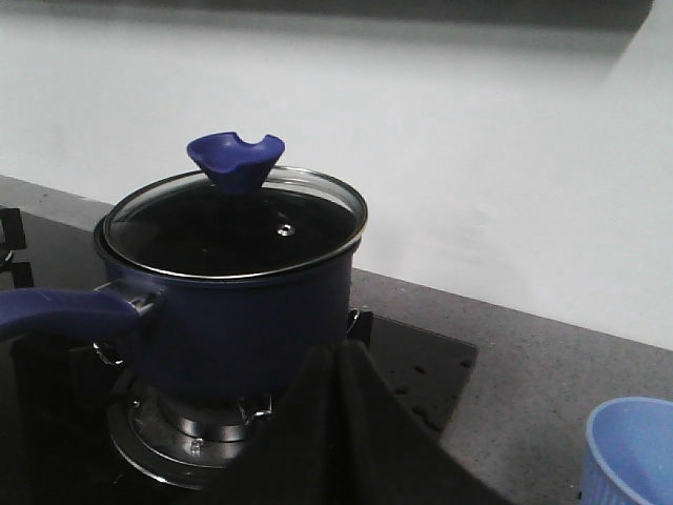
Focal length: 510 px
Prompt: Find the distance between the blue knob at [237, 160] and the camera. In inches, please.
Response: 12.9

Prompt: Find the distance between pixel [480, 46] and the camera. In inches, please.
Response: 19.5

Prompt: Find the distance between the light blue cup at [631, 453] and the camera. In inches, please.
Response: 10.3

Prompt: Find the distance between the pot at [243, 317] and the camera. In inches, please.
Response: 11.0

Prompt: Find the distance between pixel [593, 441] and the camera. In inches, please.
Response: 10.2

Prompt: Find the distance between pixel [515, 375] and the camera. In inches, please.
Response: 18.0

